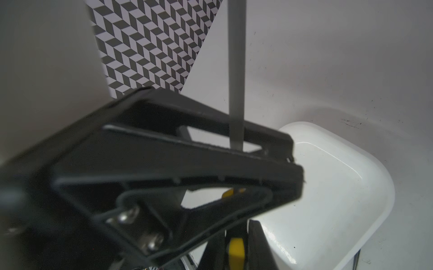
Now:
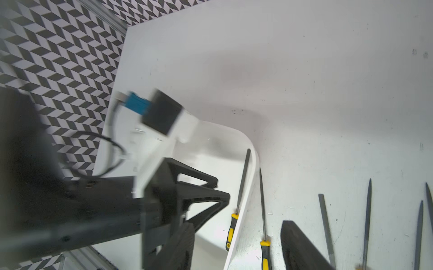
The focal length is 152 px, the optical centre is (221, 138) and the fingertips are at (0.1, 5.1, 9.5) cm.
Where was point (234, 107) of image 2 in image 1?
[350, 116]
